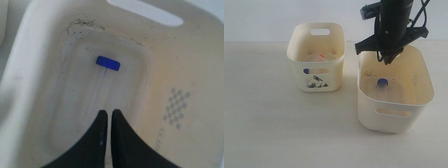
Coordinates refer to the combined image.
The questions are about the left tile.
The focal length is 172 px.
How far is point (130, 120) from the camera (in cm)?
27.0
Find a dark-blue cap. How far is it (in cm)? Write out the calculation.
Pixel: (108, 63)
Edge pixels: (96, 59), (119, 67)
Size in pixels = √((119 - 96)² + (67 - 59)²) = 24 px
True size ≈ 3.6 cm
Distance from the camera = focal length · true size / size in pixels = 172 · 3.6 / 24 = 25.8 cm
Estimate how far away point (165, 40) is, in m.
0.204
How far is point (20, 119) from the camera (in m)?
0.163
